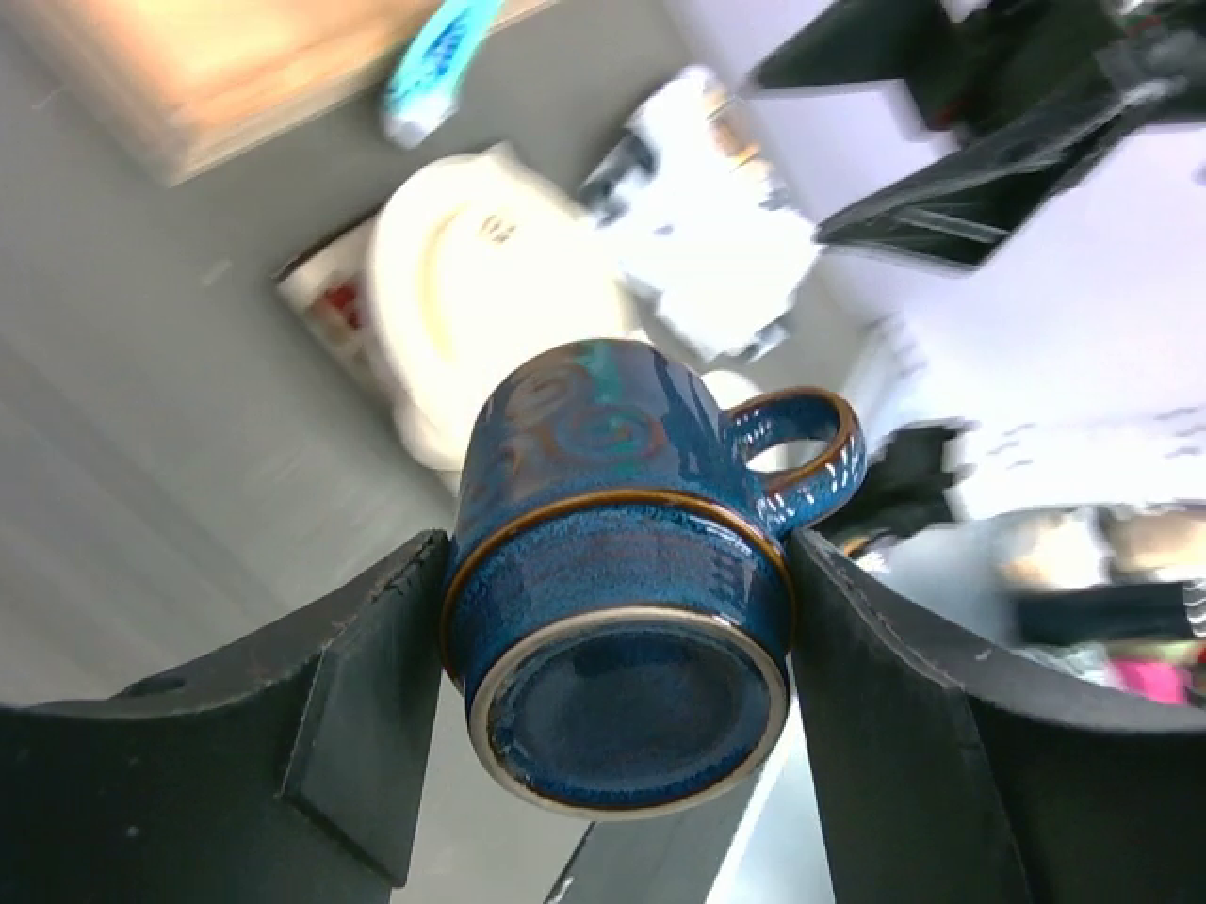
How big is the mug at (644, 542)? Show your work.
Real span ~ 9.0 cm
Edge pixels: (573, 815), (690, 370)
Apparent span = sqrt((690 - 573)**2 + (815 - 370)**2) = 460 px
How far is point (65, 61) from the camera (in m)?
0.369
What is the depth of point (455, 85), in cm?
53.5
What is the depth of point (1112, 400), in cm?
82.8
